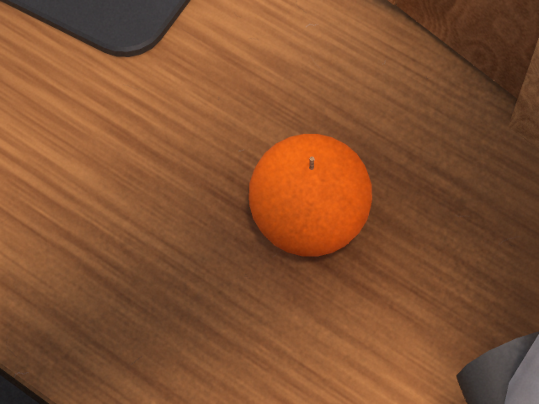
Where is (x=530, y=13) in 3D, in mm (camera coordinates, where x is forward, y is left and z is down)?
(626, -142, -103)

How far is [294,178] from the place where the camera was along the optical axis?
0.608 metres

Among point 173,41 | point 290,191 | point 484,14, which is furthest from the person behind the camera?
point 173,41

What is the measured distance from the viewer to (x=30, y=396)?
64.4 cm

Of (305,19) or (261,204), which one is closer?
(261,204)

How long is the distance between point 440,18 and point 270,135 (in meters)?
0.125

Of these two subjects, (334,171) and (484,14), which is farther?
(484,14)

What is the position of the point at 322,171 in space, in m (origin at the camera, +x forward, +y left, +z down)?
(0.609, -0.028, -0.016)

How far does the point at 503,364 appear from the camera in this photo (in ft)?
1.437

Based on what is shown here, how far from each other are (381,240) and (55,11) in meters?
0.252

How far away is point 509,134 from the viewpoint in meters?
0.690

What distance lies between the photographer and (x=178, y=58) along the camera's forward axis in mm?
717

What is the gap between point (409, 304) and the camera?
25.28 inches

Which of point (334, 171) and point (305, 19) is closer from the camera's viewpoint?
point (334, 171)

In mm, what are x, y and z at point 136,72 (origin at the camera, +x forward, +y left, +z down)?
(713, 82, -80)

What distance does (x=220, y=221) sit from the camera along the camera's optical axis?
66.6 cm

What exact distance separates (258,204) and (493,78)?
178mm

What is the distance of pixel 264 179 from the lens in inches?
24.30

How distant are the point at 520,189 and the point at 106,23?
0.898 feet

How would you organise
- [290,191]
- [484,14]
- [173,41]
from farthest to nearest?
[173,41] → [484,14] → [290,191]

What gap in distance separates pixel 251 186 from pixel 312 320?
82mm

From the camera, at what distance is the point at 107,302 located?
0.644 m

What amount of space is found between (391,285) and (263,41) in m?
0.181
